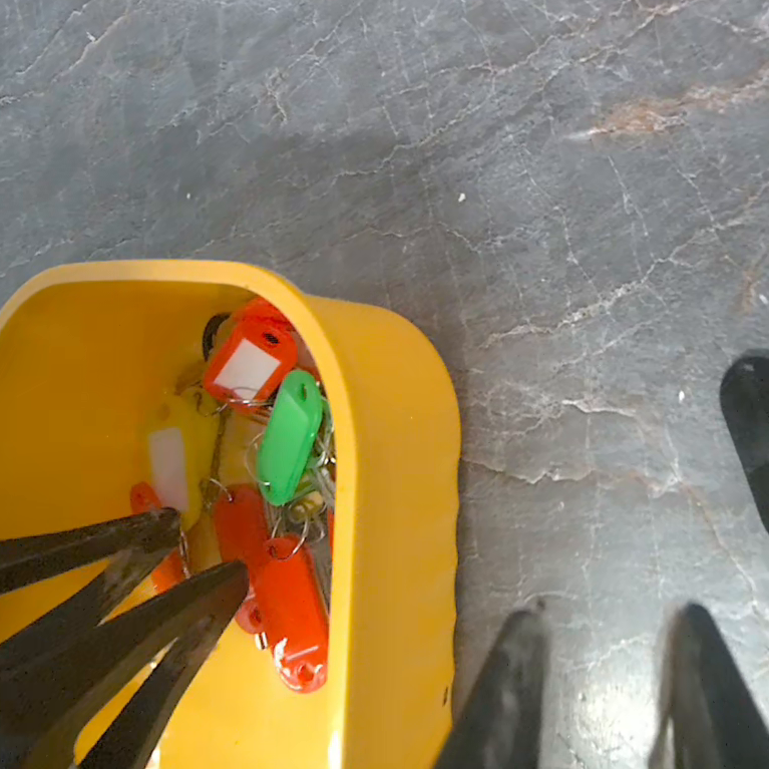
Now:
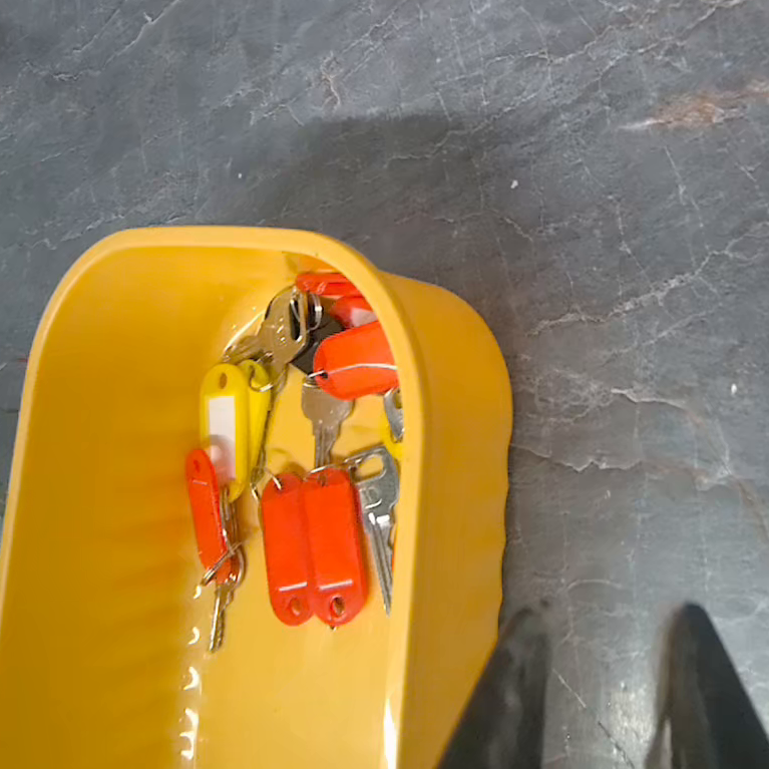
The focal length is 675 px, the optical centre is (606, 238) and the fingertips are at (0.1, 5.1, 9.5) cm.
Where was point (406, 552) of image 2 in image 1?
[342, 583]
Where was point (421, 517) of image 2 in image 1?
[358, 548]
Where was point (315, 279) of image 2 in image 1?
[259, 303]
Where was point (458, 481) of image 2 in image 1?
[400, 506]
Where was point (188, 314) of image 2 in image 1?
[128, 345]
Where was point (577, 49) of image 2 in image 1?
[519, 60]
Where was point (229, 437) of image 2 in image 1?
[175, 469]
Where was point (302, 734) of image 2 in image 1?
[262, 764]
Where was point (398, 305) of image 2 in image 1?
[330, 335]
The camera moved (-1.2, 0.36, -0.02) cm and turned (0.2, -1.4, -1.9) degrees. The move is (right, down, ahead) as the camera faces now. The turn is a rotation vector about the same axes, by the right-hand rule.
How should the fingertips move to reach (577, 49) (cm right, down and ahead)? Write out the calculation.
In image 1: (519, 60)
Lens distortion: small
Corrected for the turn = (519, 60) rotated by (-0.2, 1.4, 1.9) degrees = (542, 60)
Shift in x = 542 − 577 = -35 px
Pixels from centre = 542 − 606 = -64 px
Depth = (focal length × move right − pixels from centre × move ahead) / shift = (675 × (-1.2) − (-64) × (-0.02)) / (-35) = (-810 − 1.28) / (-35) = -811.28 / (-35) = 23.2 cm
Right of the camera ≈ -1.0 cm
Down from the camera ≈ -6.1 cm
Offset = (right, down, depth) − fingertips = (-1.0, -6.1, 23.2) − (0.1, 5.1, 9.5) = (-1.1, -11.2, 13.7) cm
Between the fingers? no
